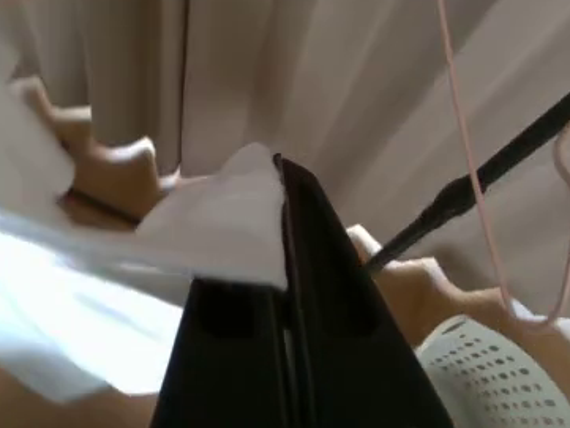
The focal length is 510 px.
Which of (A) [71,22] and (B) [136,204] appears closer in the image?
(A) [71,22]

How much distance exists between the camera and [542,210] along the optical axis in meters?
1.035

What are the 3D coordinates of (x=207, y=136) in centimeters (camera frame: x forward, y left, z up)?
(118.6, 18.2, 18.1)

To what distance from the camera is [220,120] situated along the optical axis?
3.729 feet

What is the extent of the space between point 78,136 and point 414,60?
0.968 metres

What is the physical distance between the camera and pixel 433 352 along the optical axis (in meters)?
1.157

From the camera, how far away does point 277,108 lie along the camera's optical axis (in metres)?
1.008

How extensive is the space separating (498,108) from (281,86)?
0.366 m

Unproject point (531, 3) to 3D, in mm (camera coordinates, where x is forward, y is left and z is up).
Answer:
(665, -305, 263)

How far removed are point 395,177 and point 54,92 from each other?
2.898 feet

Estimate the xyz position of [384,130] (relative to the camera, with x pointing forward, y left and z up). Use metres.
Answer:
(0.958, -0.179, 0.153)

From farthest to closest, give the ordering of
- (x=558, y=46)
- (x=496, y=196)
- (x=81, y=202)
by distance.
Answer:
(x=81, y=202), (x=496, y=196), (x=558, y=46)

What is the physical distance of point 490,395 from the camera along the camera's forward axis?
1219mm

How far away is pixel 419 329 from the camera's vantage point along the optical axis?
4.544 ft

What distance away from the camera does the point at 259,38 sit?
0.904 m

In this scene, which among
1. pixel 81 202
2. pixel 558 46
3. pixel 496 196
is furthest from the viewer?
pixel 81 202

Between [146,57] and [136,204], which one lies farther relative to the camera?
[136,204]

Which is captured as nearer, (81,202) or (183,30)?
(183,30)

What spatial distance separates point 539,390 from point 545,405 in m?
0.029

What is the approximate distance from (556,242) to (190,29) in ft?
2.713

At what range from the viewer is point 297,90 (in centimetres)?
94.3

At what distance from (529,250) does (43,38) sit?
1.167 meters

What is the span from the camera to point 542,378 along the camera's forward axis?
3.476ft
